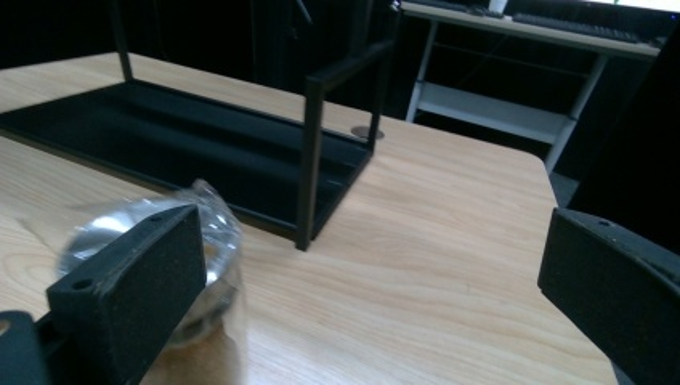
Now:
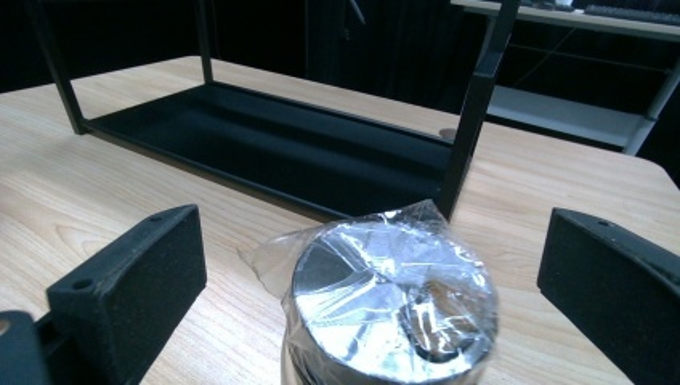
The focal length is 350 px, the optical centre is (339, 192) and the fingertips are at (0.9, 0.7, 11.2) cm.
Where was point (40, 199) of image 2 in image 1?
out of view
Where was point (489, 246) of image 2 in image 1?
[365, 230]
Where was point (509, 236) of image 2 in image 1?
[386, 221]
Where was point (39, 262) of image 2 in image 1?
out of view
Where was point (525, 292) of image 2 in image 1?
[385, 268]
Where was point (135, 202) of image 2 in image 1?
[25, 197]
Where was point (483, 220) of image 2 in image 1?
[367, 208]
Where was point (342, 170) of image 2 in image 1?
[247, 166]
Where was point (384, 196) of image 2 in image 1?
[282, 190]
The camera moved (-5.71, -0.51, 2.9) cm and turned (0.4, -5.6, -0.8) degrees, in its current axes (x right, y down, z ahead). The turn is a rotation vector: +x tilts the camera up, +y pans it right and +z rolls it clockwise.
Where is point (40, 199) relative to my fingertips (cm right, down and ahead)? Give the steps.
In image 1: out of view, so can't triangulate
Depth ≈ 22.8 cm
Right of the camera ≈ -19.7 cm
Down from the camera ≈ 0.5 cm
From the fingertips = (right, down, depth) - fingertips = (-19.7, 0.5, 22.8) - (0.9, 0.7, 11.2) = (-20.6, -0.2, 11.6) cm
Between the fingers? no
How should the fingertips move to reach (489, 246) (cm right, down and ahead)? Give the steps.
In image 1: (365, 230)
Lens distortion: small
Without the rotation = (365, 230) rotated by (-0.4, 5.6, 0.8) degrees = (399, 234)
Disparity in x = 399 - 489 = -90 px
Pixels from centre = 399 - 339 = 60 px
Depth = (focal length × move right - pixels from centre × move ahead) / disparity = (350 × (-5.71) - 60 × 2.9) / (-90) = (-1998.5 - 174) / (-90) = -2172.5 / (-90) = 24.1 cm
Right of the camera = (x - centre x) × depth / focal length = (489 - 339) × 24.1 / 350 = 10.3 cm
Down from the camera = (y - centre y) × depth / focal length = (246 - 192) × 24.1 / 350 = 3.7 cm
From the fingertips = (right, down, depth) - fingertips = (10.3, 3.7, 24.1) - (0.9, 0.7, 11.2) = (9.4, 3.0, 12.9) cm
Between the fingers? no
